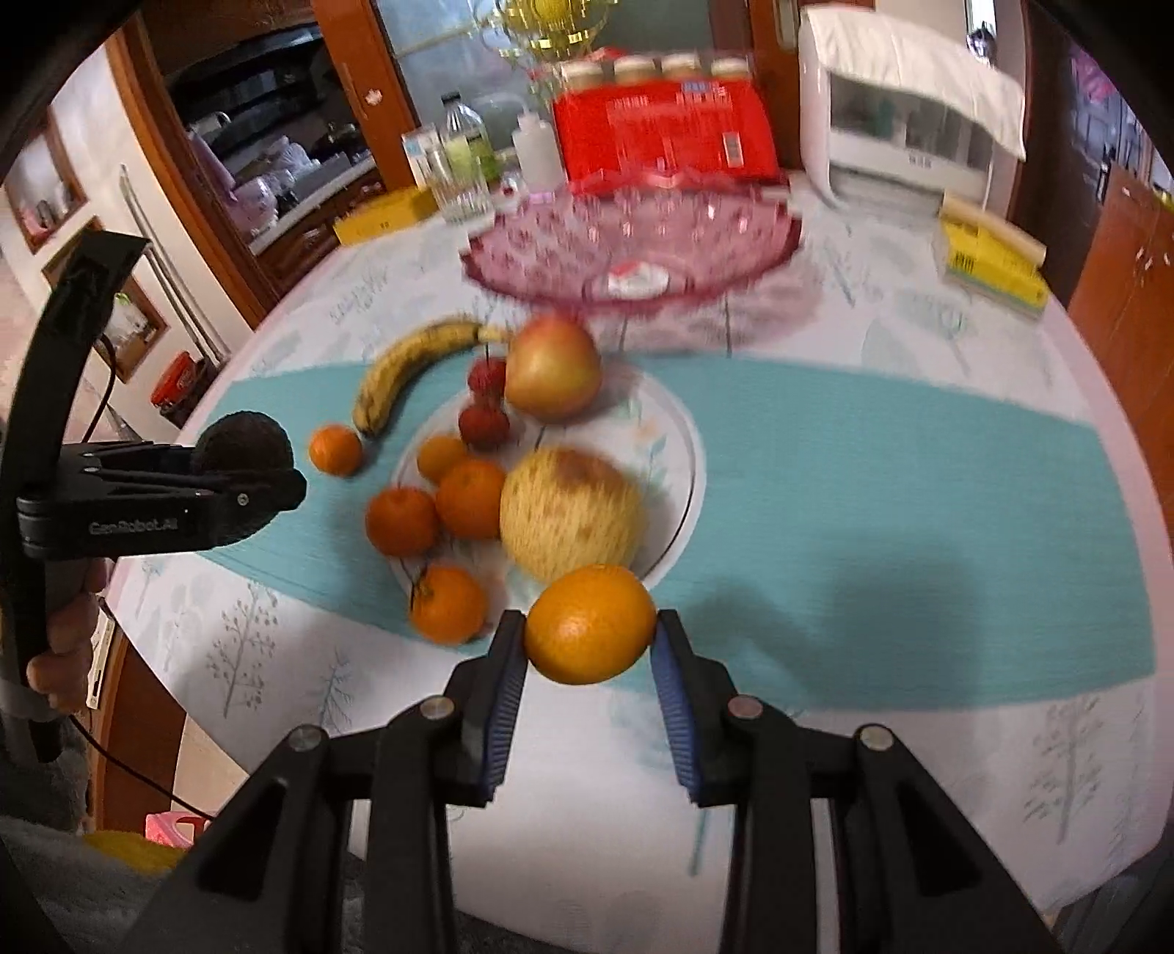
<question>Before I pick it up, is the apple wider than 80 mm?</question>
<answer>No</answer>
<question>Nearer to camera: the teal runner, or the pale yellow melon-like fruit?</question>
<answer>The pale yellow melon-like fruit</answer>
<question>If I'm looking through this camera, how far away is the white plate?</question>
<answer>263 mm</answer>
